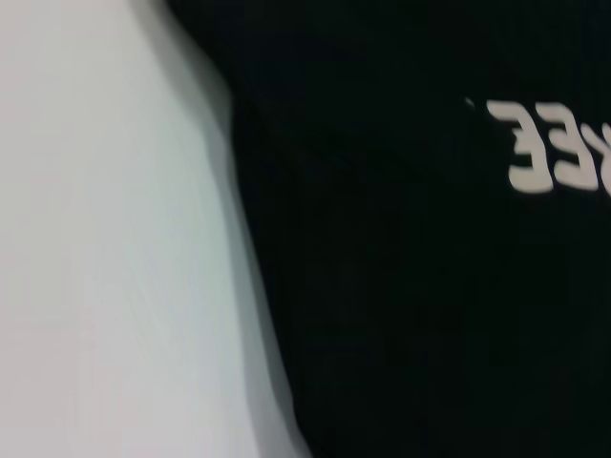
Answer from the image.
Camera-to-point (422, 276) range in mm? Number only.
237
How long would a straight line from point (245, 43) to point (20, 226) be in mm? Number only.
115
Depth of point (20, 226) from the viewer in mm? Number only.
170
How far does point (261, 298) sit from point (109, 140) in mm? Number only.
74
Work out how far point (245, 43) is from the camera's viewpoint. Answer in mm. Number only.
234
Need depth of point (261, 298) from the camera. Answer in mm. Number only.
202
